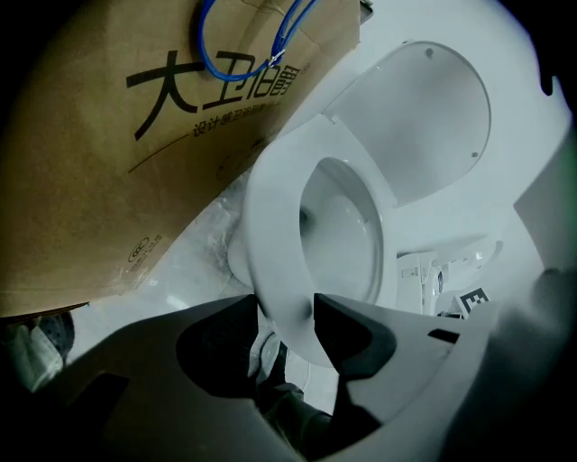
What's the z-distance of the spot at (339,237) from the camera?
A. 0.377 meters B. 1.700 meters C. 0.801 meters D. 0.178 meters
A
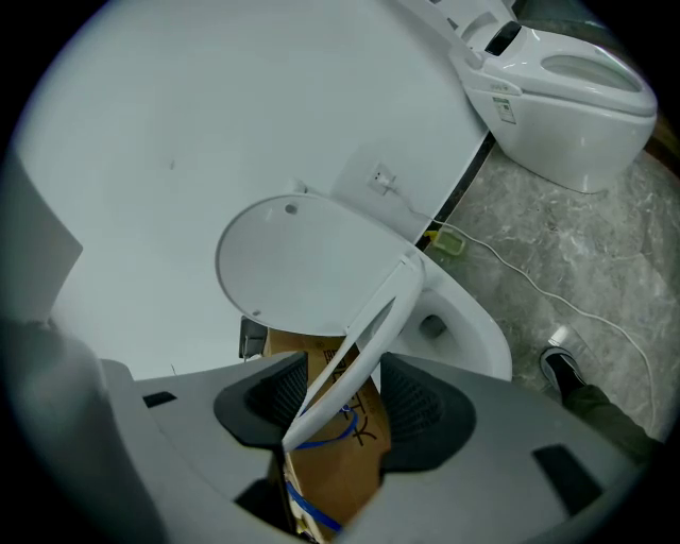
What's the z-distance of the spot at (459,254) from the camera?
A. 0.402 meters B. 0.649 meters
B
